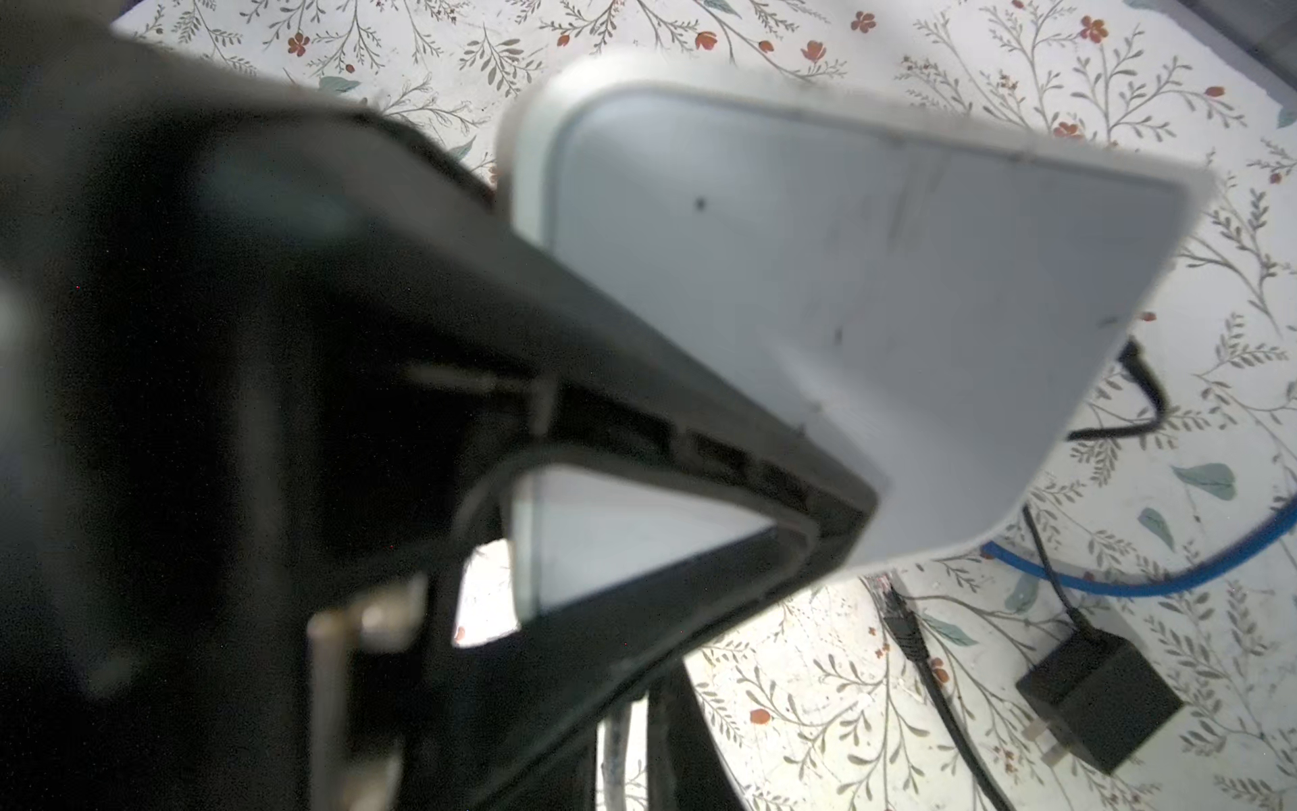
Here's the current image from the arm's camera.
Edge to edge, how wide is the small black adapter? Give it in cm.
5.4
